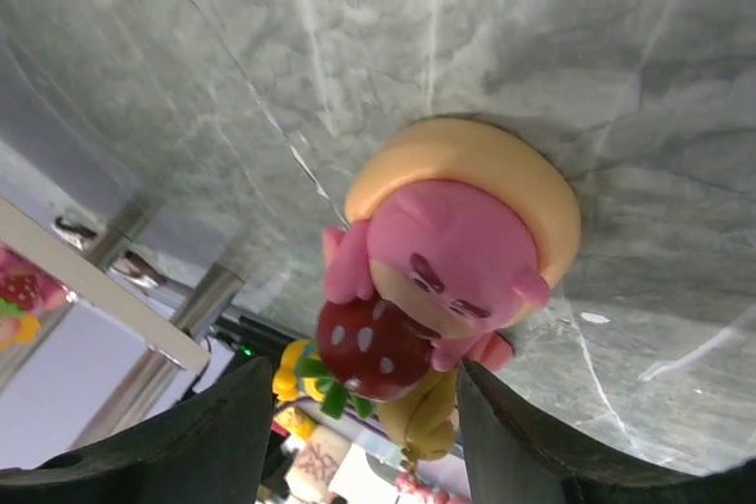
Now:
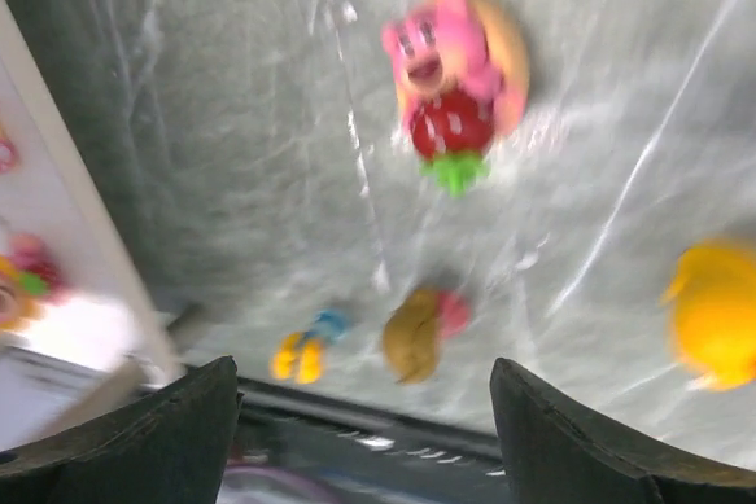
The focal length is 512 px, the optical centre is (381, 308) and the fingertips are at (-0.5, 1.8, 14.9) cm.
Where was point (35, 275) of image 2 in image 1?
[0, 297]
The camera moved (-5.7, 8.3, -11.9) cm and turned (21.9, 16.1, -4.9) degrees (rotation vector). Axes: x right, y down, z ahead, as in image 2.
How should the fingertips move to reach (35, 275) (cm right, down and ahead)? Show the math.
Same point in image 1: (0, 297)
Lens distortion: small
With the camera's turn undone = (0, 297) rotated by (-21.9, -16.1, 4.9) degrees = (-340, 478)
Disparity in x = -340 - 35 = -375 px
Pixels from centre = -340 - 381 = -721 px
Depth = (focal length * move right - pixels from centre * move ahead) / disparity = (512 * (-5.7) - (-721) * (-11.9)) / (-375) = (-2918.4 - 8579.9) / (-375) = -11498.3 / (-375) = 30.7 cm
Right of the camera ~ -21.1 cm
Down from the camera ~ -2.0 cm
From the fingertips = (right, down, depth) - fingertips = (-21.1, -2.0, 30.7) - (-0.5, 1.8, 14.9) = (-20.6, -3.8, 15.8) cm
Would closing now pinch that exact spot? no
